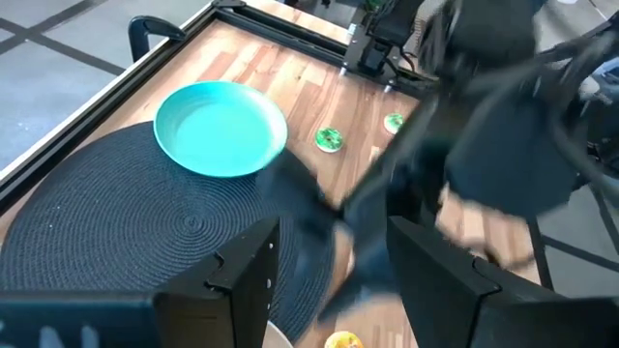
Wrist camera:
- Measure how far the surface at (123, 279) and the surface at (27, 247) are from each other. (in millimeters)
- 110 mm
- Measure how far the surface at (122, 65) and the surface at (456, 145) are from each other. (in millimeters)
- 2091 mm
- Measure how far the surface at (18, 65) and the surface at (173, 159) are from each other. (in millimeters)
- 1818 mm
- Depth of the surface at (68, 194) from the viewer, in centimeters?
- 39.2 cm
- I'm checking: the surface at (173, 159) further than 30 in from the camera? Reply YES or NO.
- NO
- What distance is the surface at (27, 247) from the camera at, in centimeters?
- 34.7 cm
